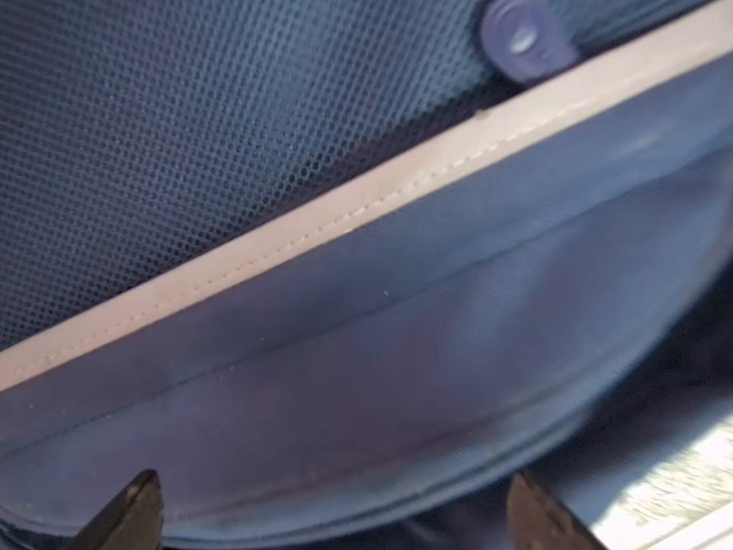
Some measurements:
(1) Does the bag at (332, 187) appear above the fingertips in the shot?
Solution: Yes.
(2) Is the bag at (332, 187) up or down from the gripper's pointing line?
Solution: Up.
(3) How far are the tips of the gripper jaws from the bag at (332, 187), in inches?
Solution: 2.5 in.
